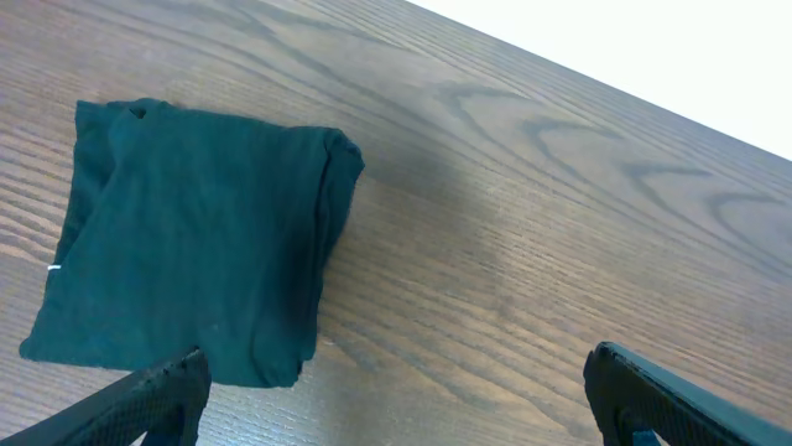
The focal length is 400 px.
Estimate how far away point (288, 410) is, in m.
0.256
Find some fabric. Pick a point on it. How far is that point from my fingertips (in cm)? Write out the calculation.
Where the fingertips would meet: at (395, 366), depth ≈ 9.5 cm
Fabric: at (210, 200), depth ≈ 26.8 cm
Ahead = object depth - fingertip depth = 26.8 - 9.5 = 17.3 cm
Right of the fingertips ≈ -12.5 cm
Down from the fingertips ≈ -5.0 cm
Distance = sqrt(ahead^2 + right^2 + down^2) = sqrt(17.3^2 + (-12.5)^2 + (-5.0)^2) = 21.9 cm
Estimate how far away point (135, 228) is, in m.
0.255
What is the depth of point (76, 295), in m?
0.235
